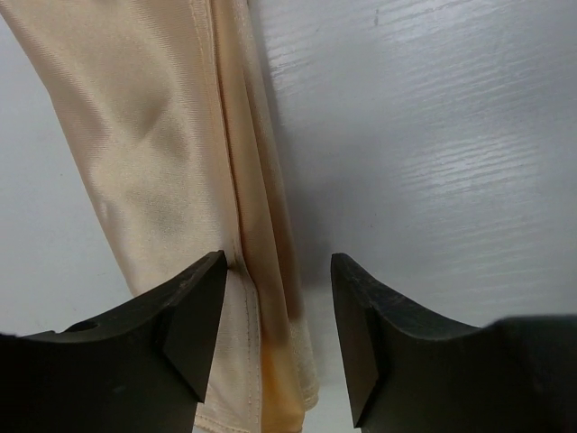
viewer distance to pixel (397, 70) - 5.1 inches
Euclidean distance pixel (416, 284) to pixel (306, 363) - 2.7 inches
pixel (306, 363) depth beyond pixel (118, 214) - 1.1 inches
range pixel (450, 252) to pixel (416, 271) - 0.7 inches
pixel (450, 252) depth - 6.1 inches
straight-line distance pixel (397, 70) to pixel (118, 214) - 5.1 inches
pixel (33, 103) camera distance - 6.0 inches
